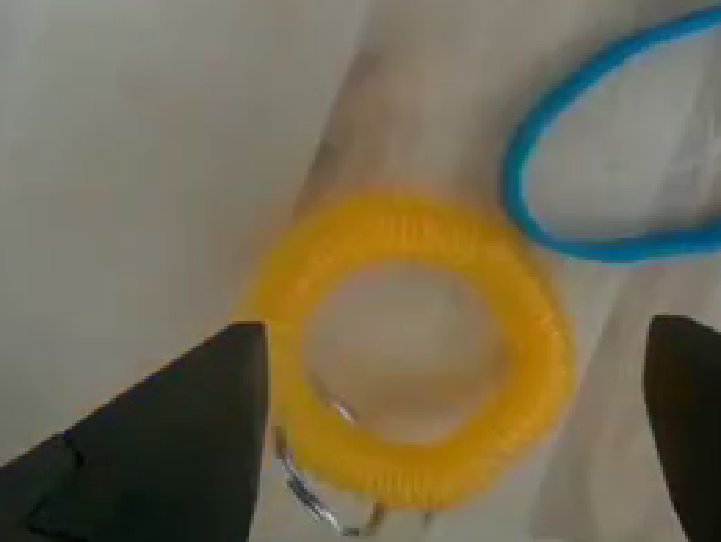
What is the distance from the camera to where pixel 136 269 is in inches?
5.06

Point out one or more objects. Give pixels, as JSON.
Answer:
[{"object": "yellow coil ring", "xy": [415, 347]}]

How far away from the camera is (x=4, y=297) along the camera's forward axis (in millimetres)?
126

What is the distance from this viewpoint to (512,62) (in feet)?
0.415

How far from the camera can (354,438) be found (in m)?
0.138

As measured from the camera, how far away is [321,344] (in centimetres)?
13.9

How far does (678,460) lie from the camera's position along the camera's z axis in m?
0.099

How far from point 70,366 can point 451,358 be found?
5.8cm

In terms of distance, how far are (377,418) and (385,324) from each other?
16mm

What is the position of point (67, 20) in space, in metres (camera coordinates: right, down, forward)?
(-0.037, -0.032, 0.113)

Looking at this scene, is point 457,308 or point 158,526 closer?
point 158,526

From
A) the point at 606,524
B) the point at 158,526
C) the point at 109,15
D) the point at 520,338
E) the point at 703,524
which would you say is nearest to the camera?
the point at 158,526

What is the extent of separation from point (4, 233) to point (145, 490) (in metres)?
0.068

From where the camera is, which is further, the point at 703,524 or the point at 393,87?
the point at 393,87

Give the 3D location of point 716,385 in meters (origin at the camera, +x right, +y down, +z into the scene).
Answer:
(0.035, 0.011, 0.088)

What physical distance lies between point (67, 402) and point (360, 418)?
0.146 feet

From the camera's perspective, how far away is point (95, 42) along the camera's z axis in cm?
11.5

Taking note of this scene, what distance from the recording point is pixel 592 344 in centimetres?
14.9
